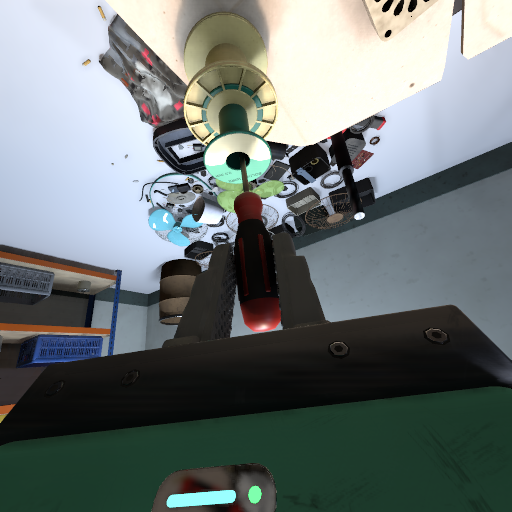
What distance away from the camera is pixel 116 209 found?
1.398 meters

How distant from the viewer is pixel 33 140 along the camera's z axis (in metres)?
0.968

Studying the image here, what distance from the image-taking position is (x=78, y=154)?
104.8cm

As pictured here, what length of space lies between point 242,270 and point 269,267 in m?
0.015

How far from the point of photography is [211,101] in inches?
7.41

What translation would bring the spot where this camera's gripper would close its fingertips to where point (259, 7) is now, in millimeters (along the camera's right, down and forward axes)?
(4, -190, 43)

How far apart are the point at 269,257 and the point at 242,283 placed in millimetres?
21

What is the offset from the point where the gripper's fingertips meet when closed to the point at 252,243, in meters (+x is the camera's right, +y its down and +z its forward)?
(-0.001, -0.005, -0.011)

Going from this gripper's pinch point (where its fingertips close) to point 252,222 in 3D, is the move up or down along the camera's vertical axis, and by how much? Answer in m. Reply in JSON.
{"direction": "up", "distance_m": 0.018}

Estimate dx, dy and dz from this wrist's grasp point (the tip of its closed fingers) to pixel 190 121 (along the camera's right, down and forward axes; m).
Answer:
(-0.052, -0.107, 0.052)

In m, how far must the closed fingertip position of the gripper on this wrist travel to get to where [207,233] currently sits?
1.635

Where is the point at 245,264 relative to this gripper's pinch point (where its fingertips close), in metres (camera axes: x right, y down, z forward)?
(-0.005, 0.006, -0.015)

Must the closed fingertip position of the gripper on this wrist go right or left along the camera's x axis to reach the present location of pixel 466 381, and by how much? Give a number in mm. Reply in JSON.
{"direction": "right", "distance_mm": 39}

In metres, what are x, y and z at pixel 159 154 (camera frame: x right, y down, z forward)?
(-0.394, -0.415, 1.036)

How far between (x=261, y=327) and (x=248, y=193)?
3.22 inches

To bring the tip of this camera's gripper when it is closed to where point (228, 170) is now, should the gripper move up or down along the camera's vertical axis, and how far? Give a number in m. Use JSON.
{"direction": "up", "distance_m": 0.062}

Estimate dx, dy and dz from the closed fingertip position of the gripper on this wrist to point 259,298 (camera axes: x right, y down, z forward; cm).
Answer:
(0.3, 2.3, -2.4)

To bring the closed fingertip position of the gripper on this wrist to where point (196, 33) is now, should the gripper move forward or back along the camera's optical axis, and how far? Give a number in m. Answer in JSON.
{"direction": "forward", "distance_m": 0.049}

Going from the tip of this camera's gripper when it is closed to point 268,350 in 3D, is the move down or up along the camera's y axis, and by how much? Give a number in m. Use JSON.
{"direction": "down", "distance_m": 0.024}

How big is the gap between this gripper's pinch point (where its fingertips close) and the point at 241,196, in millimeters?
37
